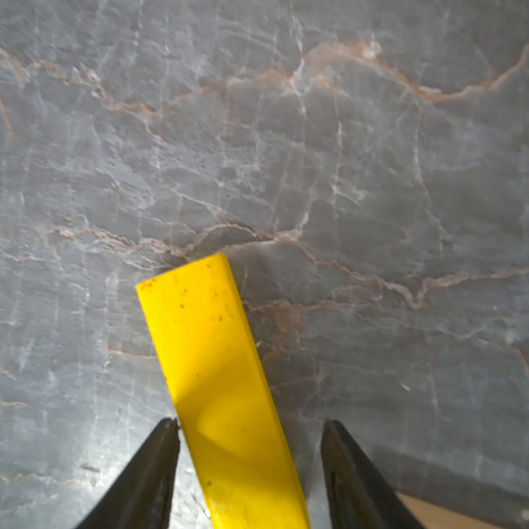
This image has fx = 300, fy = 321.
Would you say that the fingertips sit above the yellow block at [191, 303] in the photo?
no
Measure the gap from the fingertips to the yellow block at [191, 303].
1.7 inches
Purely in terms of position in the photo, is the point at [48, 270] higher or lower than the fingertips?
higher
